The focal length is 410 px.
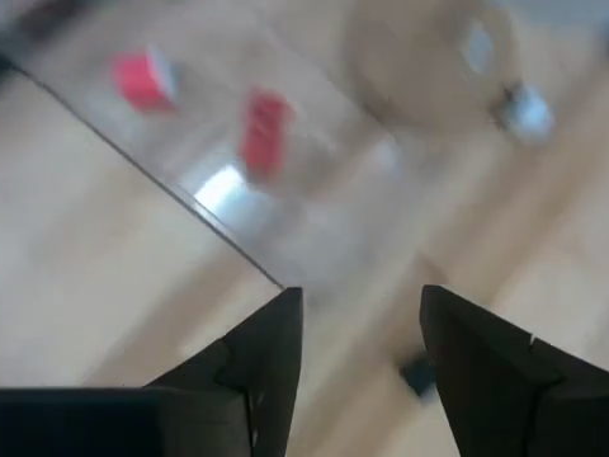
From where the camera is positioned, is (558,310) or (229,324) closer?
(229,324)

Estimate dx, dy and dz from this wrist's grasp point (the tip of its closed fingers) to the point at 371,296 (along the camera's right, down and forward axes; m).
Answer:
(0.037, 0.035, 0.220)

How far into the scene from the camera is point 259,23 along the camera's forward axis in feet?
1.110

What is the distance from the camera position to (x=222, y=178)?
32.4cm

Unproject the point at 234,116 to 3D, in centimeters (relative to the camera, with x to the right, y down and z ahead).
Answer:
(-5.5, -8.9, 32.9)

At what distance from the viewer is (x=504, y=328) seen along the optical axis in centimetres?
7.7

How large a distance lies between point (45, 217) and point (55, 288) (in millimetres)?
52

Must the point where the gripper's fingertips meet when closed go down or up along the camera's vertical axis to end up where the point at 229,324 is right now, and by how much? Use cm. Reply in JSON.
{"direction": "down", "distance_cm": 5.2}

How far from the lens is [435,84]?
0.317m

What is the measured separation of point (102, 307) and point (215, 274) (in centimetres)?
8.3

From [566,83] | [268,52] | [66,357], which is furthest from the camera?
[566,83]

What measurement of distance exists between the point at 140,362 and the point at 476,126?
1.094 feet

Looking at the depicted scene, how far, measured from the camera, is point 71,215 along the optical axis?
1.014 ft

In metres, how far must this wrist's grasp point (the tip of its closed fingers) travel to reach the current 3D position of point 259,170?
0.226

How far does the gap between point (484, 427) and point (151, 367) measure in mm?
282

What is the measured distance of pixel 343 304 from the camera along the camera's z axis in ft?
1.068

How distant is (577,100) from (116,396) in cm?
45.1

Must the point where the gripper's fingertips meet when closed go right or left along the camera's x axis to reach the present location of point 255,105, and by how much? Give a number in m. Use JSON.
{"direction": "left", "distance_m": 0.049}

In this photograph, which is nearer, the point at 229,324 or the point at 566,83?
the point at 229,324

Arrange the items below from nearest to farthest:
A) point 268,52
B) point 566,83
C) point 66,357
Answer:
point 66,357 → point 268,52 → point 566,83

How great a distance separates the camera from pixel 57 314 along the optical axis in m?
0.301

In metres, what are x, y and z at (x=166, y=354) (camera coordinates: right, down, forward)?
(-0.101, 0.093, 0.307)

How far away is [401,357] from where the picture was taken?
1.074 feet

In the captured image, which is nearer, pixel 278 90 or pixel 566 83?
pixel 278 90

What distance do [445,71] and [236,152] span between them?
0.582 ft

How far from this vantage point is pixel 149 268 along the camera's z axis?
0.312m

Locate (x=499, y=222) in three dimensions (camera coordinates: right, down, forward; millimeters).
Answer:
(170, -5, 348)
